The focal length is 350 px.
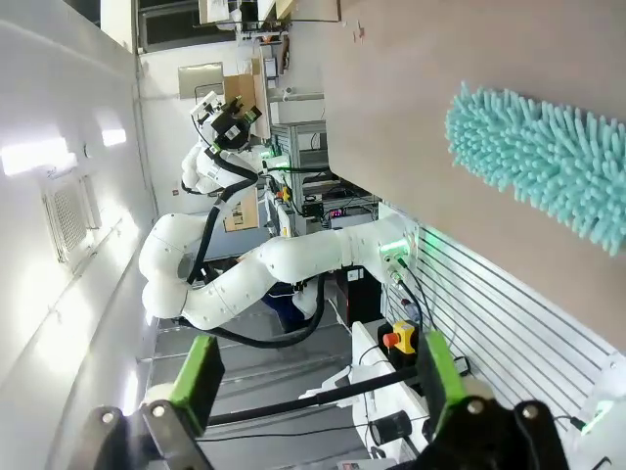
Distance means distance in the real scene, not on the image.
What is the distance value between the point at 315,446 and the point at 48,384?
2339 mm

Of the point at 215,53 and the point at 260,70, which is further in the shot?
the point at 215,53

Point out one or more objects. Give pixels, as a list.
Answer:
- duster (548, 165)

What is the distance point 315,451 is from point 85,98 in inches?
168.19

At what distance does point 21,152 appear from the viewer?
1839 mm

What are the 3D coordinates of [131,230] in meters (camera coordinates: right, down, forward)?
(-2.539, -0.164, 4.486)

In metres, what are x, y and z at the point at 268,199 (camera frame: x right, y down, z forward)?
(-0.419, -0.402, 3.260)

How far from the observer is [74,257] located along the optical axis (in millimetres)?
2644

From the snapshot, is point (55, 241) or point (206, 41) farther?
point (206, 41)

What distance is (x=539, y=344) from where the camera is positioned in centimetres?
52.3

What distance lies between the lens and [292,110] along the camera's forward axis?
307.4 centimetres

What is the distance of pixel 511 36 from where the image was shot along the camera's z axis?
318 millimetres

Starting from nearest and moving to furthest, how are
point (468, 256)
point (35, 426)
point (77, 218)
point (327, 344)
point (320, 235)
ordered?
1. point (468, 256)
2. point (320, 235)
3. point (35, 426)
4. point (77, 218)
5. point (327, 344)

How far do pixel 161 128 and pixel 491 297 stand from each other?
610.0 centimetres

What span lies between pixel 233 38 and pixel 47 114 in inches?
157.75

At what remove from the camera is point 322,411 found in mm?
3355

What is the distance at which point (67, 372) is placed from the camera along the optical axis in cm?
213.3

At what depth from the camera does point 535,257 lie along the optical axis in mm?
368
